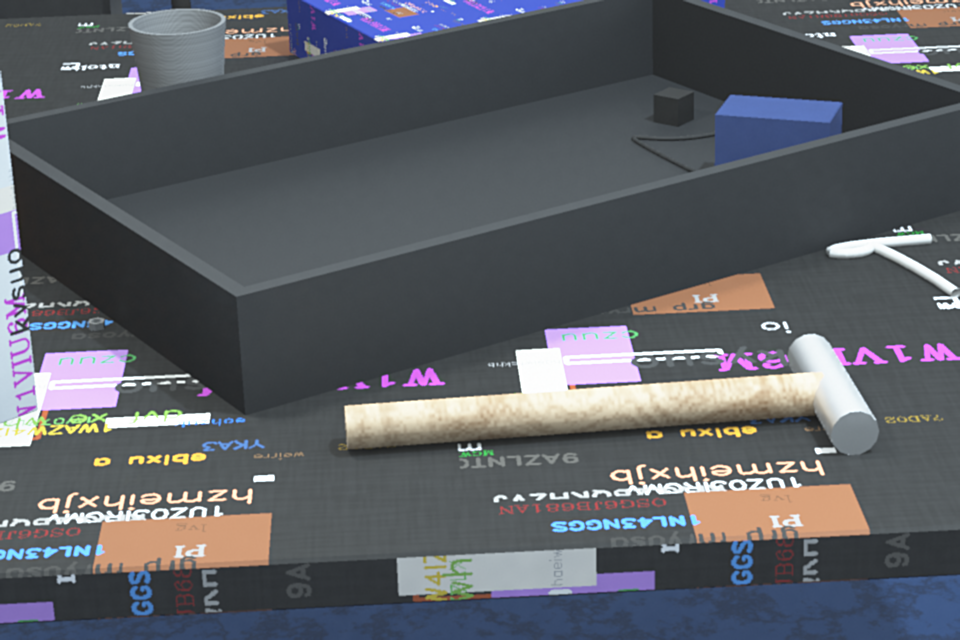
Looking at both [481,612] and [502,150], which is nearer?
[502,150]

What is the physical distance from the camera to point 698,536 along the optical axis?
4.091 feet

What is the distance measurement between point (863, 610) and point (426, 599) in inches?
62.46

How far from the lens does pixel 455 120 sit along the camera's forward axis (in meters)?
1.899

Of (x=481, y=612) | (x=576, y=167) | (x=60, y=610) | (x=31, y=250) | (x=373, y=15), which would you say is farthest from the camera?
(x=481, y=612)

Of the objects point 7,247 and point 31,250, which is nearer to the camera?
point 7,247

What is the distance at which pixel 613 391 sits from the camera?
1.357 meters

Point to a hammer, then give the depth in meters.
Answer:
(633, 407), 1.353 meters

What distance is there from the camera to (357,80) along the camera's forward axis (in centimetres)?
183.9

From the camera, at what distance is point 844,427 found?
4.339 ft

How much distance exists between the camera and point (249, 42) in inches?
84.08

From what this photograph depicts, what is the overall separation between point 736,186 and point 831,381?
23.8cm

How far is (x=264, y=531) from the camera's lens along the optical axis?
49.89 inches

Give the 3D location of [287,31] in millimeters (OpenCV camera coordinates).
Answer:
(-174, -260, 2165)

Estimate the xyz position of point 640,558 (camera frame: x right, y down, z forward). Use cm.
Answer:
(8.3, 12.4, 124.6)

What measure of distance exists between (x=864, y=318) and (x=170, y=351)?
434 millimetres

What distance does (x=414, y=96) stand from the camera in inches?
73.70

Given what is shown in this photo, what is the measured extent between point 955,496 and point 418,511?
0.940 ft
